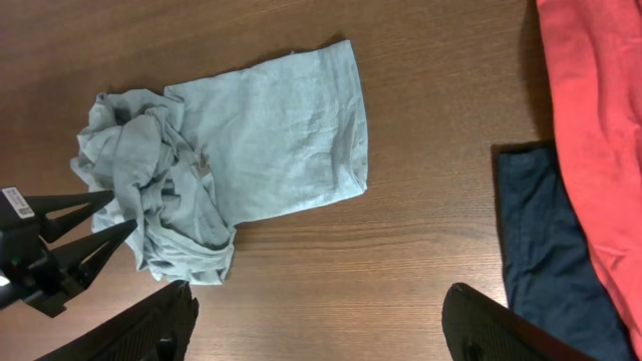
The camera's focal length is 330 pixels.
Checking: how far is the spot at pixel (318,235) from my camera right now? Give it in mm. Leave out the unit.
377
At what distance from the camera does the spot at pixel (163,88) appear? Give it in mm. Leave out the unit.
399
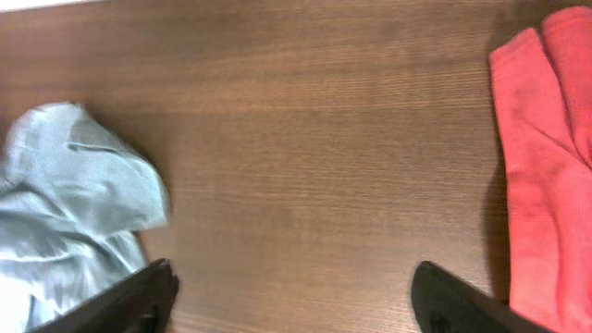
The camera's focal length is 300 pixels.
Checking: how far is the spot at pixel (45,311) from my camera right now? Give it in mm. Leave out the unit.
393
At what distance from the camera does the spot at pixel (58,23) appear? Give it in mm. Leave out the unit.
397
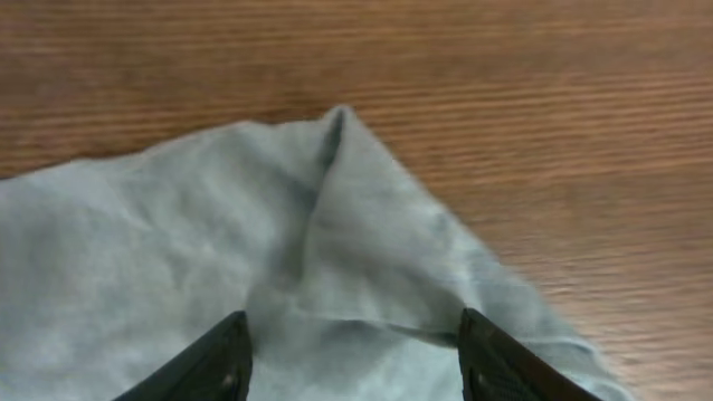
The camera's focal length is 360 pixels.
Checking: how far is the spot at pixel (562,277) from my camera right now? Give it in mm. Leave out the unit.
113
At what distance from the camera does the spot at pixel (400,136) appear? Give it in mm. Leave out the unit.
106
